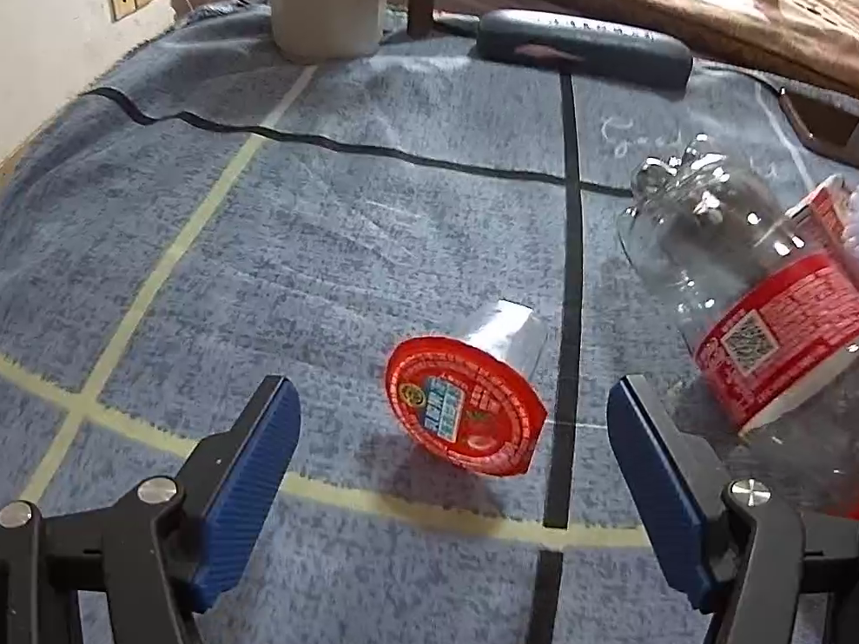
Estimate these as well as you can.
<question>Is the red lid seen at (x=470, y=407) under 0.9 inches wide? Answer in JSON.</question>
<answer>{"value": false}</answer>
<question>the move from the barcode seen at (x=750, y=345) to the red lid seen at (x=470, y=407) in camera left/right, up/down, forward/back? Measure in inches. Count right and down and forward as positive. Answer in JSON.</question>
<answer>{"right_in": -3.2, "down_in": 0.5, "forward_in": -0.1}</answer>
